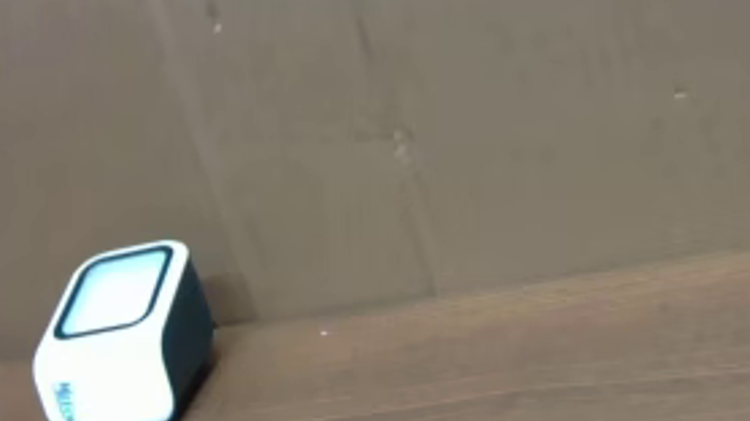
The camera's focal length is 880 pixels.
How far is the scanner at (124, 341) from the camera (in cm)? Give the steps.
Actual span ≈ 12.2 cm
Endpoints: (32, 365), (213, 320)
Span in pixels = √((213 - 32)² + (365 - 320)²) = 187 px
Depth = focal length · actual span / span in pixels = 880 · 12.2 / 187 = 57.4 cm
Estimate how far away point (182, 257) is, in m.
0.600
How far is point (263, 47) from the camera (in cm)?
59.8
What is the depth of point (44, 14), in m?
0.615
